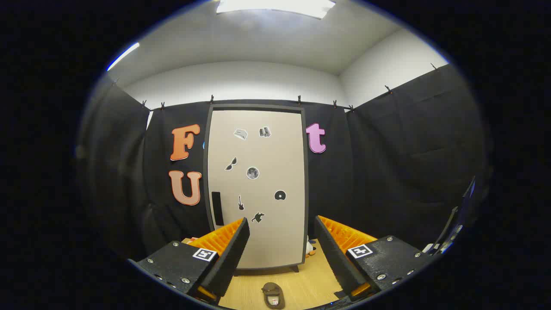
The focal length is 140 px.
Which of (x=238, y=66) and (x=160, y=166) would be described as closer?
(x=160, y=166)

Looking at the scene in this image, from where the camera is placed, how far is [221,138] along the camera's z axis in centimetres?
44.0

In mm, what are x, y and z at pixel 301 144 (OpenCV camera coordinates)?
(80, -65, 500)

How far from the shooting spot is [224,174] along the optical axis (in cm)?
42.9

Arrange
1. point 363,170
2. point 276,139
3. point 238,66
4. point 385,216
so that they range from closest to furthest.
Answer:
1. point 276,139
2. point 385,216
3. point 363,170
4. point 238,66

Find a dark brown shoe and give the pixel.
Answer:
(273, 295)

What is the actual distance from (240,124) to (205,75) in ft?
4.71

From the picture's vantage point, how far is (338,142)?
3.852 ft

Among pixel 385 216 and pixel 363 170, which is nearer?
pixel 385 216

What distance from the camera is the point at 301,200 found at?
18.83 inches

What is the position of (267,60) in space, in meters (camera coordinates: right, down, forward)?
(-0.174, -1.599, 1.478)

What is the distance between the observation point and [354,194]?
1103 millimetres

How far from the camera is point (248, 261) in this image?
409 millimetres

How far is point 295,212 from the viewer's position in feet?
1.54

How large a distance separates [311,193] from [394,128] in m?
0.91

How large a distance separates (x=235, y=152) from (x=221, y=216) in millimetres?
245

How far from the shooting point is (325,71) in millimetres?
1687

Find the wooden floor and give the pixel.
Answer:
[310, 280]

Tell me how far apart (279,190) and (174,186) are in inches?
34.89

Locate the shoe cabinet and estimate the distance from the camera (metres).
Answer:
[258, 189], 0.449 metres
